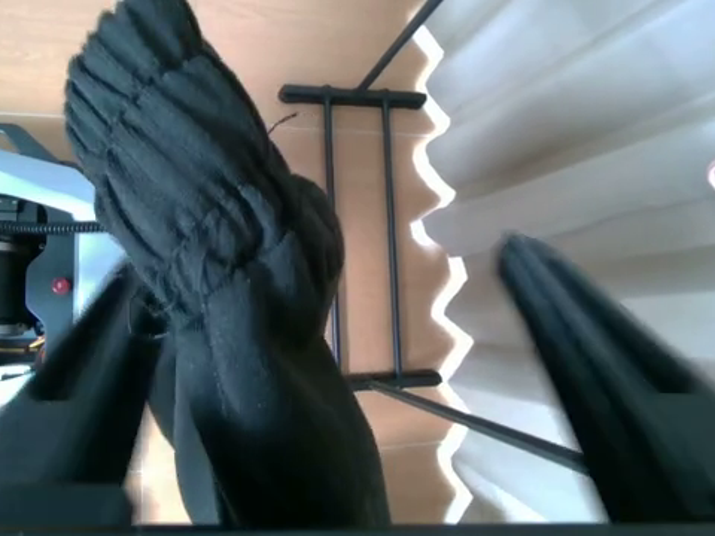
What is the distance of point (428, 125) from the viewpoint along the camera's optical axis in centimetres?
139.0

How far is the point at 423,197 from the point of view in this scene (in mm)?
1371

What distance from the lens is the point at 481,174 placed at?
119.8cm

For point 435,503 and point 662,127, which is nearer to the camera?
point 662,127

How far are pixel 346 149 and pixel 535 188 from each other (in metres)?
0.519

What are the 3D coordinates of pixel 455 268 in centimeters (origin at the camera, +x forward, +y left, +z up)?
(135.5, -26.7, -0.2)

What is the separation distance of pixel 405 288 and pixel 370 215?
0.729ft

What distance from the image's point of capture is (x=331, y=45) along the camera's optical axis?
4.309 ft

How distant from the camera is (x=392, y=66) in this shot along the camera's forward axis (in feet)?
4.478

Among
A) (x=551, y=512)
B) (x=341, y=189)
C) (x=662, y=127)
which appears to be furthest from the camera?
(x=341, y=189)

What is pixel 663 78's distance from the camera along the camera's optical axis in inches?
28.22

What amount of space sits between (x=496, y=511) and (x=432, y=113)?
1.060 metres

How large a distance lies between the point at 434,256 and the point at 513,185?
356mm

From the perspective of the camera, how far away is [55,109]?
1.014 metres

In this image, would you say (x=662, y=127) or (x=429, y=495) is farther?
(x=429, y=495)

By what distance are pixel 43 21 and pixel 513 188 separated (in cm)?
112.7

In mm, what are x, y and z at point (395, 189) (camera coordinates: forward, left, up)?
(1337, -102, 216)

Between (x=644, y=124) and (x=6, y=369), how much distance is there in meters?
1.169

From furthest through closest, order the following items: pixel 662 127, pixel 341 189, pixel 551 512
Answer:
1. pixel 341 189
2. pixel 551 512
3. pixel 662 127

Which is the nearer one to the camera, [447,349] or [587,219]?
[587,219]

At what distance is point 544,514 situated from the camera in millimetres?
1000

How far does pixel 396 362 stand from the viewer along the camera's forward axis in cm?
129.4

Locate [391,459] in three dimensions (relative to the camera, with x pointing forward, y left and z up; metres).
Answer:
(1.275, -0.087, -0.508)
